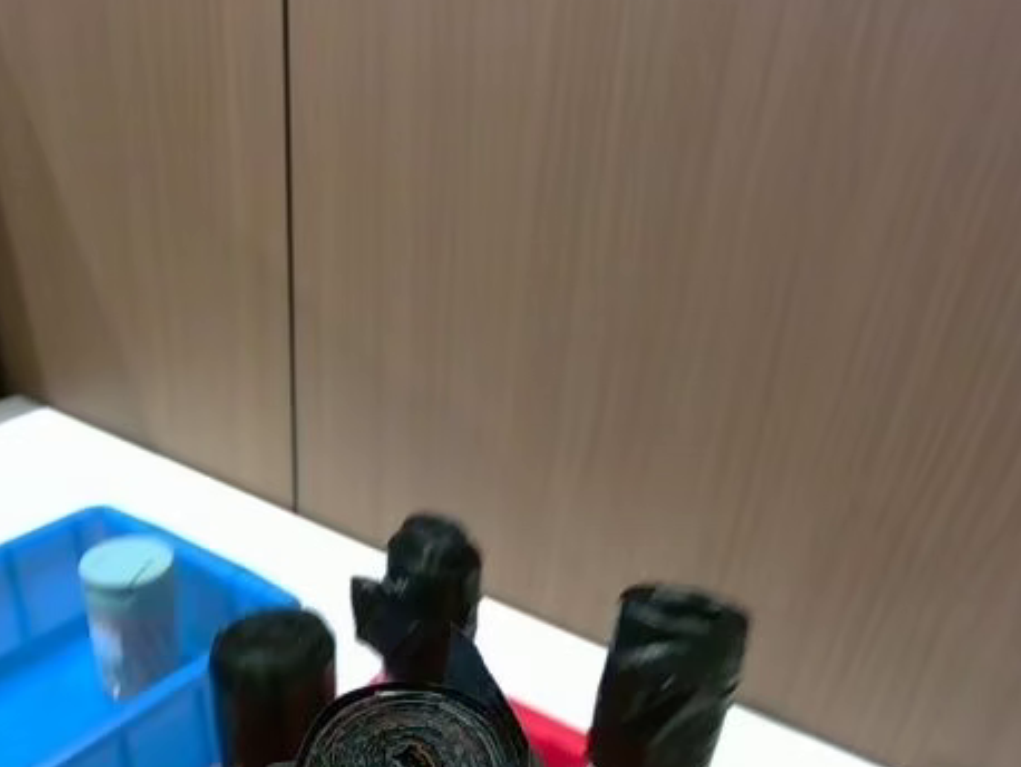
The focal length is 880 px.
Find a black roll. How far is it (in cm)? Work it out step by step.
Location: (678, 645)
Edges: (595, 711), (714, 742)
Size in the image = sqrt((714 - 595)^2 + (742 - 711)^2) = 123 px
Actual size ≈ 4.2 cm
Distance = focal length * actual size / size in the image = 880 * 4.2 / 123 = 30.0 cm
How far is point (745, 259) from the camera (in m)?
0.414
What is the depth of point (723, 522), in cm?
47.1
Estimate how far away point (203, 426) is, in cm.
71.0
